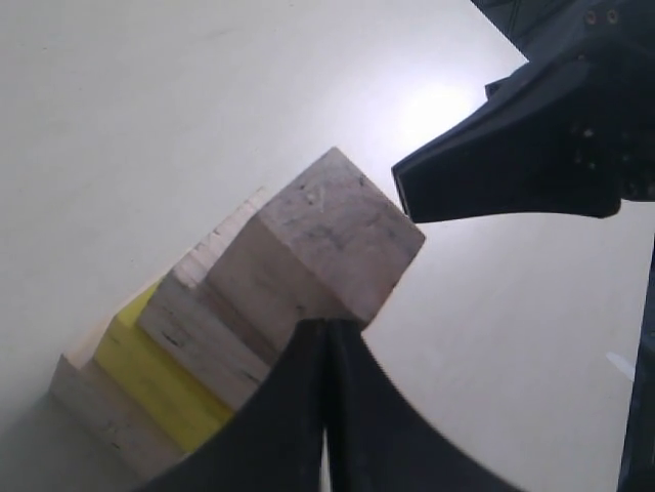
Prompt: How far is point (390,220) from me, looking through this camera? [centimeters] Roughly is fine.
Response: 14cm

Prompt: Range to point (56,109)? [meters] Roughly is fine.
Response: 0.35m

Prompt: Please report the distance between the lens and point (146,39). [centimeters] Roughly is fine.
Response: 42cm

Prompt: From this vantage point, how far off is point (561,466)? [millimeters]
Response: 440mm

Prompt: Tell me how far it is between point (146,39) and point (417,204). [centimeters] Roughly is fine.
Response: 33cm

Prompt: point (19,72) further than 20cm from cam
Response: yes

